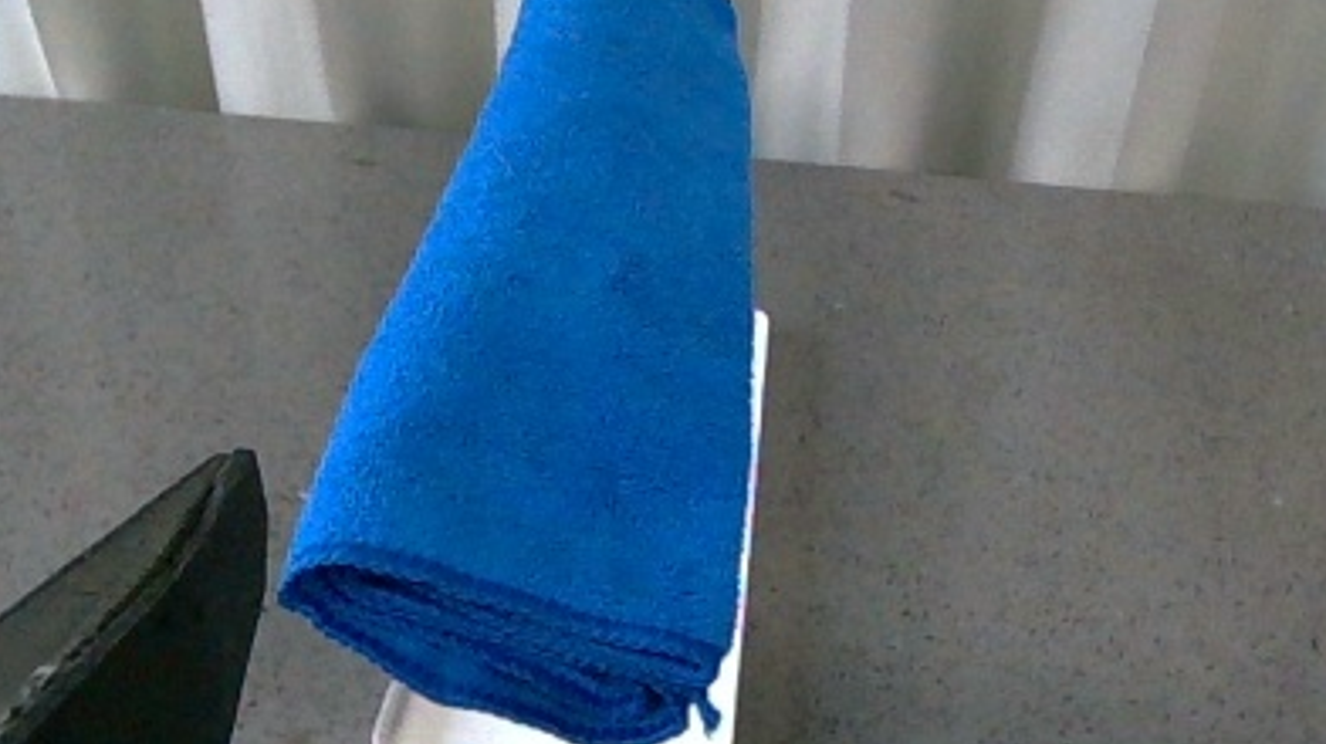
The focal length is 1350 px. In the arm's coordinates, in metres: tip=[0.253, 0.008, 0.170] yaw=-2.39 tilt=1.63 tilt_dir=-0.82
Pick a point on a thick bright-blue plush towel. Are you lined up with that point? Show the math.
Thick bright-blue plush towel: pixel (519, 536)
Where the gripper would land if lowered vertically: below the image
Gap right in the image: about -0.038 m
Gap up in the image: about 0.150 m
Image right, in the arm's axes = (cos(yaw), sin(yaw)) = (cos(-2.39), sin(-2.39)) = (-0.731, -0.683)
Image up, in the arm's axes = (-sin(yaw), cos(yaw)) = (0.683, -0.731)
Move = gap right * image right + gap up * image up = -0.038 * (-0.731, -0.683) + 0.150 * (0.683, -0.731) = (0.130, -0.084) m
Target = tip + move = (0.253, 0.008) + (0.130, -0.084) = (0.383, -0.076) m
Distance to move = sqrt(0.130^2 + (-0.084)^2) = 0.155 m
Lined up (within 0.02 m)? 0.155 >= 0.02, so no
